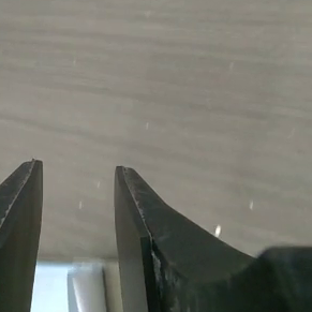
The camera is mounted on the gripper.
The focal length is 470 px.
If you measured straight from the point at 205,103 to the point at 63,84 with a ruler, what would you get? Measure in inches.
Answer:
I'd say 5.2 in.
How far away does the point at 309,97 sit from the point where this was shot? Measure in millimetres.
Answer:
The point at 309,97 sits about 328 mm away.
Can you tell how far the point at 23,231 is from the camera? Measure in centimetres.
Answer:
The point at 23,231 sits about 10.9 cm away.
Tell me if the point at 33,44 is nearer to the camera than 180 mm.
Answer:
No.
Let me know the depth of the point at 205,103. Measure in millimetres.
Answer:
Its depth is about 355 mm.
